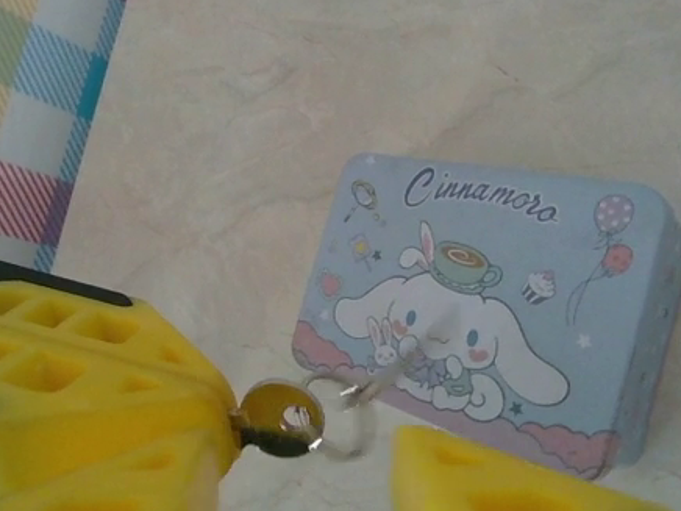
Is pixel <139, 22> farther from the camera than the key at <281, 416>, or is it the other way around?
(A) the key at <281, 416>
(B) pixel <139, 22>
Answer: B
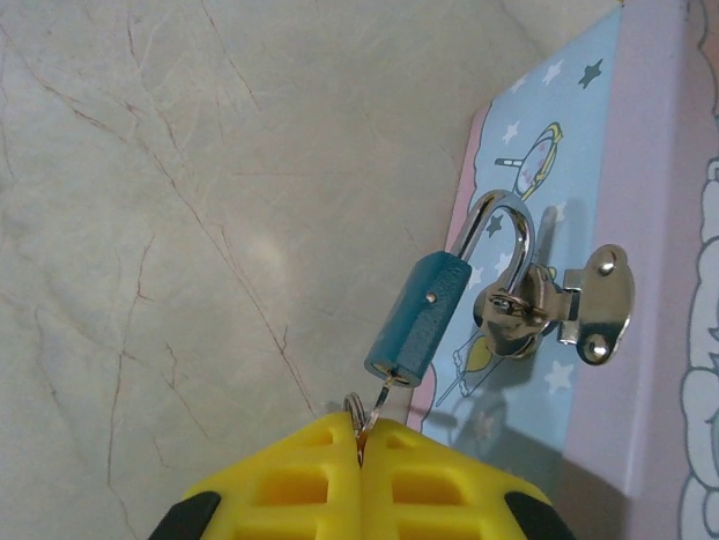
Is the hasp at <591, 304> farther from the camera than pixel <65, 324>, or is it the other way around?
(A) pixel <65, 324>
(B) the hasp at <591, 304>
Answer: A
